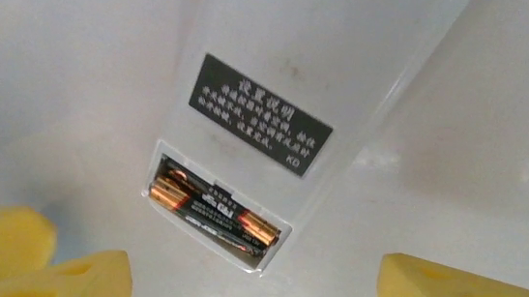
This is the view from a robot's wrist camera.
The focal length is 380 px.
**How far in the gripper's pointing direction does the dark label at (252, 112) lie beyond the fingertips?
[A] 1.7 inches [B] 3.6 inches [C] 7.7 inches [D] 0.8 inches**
D

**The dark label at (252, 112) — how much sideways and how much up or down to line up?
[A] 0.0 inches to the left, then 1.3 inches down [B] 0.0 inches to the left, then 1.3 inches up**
B

